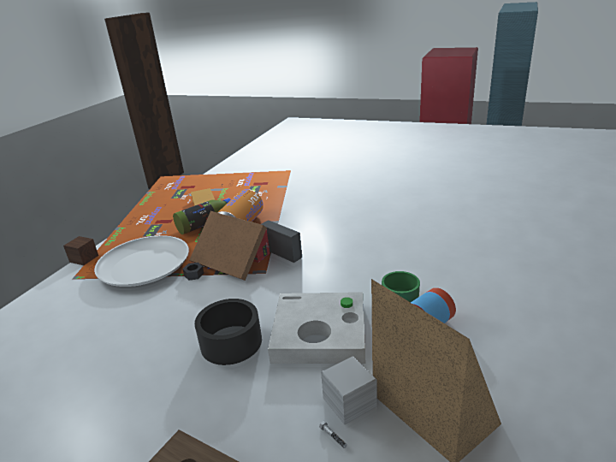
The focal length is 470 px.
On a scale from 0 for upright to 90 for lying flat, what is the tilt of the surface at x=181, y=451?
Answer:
90°.
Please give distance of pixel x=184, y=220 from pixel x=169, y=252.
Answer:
3 inches.
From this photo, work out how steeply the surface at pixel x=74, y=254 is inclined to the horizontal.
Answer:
90°.
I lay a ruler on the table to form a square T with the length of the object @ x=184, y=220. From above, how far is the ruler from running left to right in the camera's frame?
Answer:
53°.
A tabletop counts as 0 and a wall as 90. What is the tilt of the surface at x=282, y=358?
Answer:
90°.
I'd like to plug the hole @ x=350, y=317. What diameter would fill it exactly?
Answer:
1 inch.
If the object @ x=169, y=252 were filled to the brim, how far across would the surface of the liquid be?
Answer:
7 inches.
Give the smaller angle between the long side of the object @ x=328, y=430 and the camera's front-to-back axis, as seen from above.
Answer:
37°.
